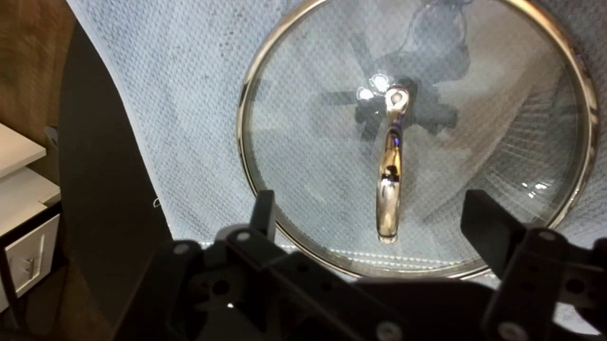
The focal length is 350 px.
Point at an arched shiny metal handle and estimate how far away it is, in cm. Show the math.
Position in the image: (397, 94)
Opposite edges: (384, 242), (398, 85)
Apparent size = √((398 - 384)² + (242 - 85)²) = 158 px
Physical size ≈ 10.1 cm
Depth = focal length × physical size / apparent size = 350 × 10.1 / 158 = 22.4 cm
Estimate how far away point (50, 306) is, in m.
1.835
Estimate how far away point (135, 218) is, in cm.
38.5
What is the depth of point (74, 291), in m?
1.805
